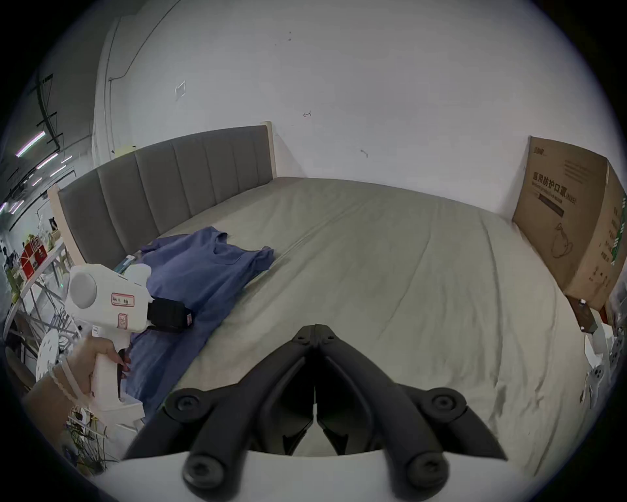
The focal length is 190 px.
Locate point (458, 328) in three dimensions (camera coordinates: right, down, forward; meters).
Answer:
(0.244, 0.130, 0.230)

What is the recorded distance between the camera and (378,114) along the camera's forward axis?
730mm

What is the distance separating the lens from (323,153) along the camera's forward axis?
978 mm

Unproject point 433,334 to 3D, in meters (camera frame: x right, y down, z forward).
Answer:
(0.189, 0.131, 0.233)

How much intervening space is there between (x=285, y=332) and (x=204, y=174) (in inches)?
30.62

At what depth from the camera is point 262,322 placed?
0.277 metres

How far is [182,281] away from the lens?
1.097ft

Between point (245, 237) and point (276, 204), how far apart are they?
254mm

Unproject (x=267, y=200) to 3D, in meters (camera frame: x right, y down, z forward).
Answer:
(-0.192, -0.213, 0.749)

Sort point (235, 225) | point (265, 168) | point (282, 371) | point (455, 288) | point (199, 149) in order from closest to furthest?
1. point (282, 371)
2. point (455, 288)
3. point (235, 225)
4. point (199, 149)
5. point (265, 168)

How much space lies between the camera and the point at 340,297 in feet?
1.034

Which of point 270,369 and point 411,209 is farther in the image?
point 411,209

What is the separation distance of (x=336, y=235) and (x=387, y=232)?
14.9 cm

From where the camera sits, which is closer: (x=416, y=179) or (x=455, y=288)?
(x=455, y=288)

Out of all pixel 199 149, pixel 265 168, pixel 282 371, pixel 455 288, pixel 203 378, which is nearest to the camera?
pixel 282 371

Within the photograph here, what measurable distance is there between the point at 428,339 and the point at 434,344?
0.042 ft

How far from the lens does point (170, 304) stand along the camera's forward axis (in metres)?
0.224

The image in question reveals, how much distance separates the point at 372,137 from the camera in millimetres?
815

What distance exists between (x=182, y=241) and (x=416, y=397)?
602 mm

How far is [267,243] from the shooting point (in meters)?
0.470

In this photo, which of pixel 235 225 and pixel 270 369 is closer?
pixel 270 369

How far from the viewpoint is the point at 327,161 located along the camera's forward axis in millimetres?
995

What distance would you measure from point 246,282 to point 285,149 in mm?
1002
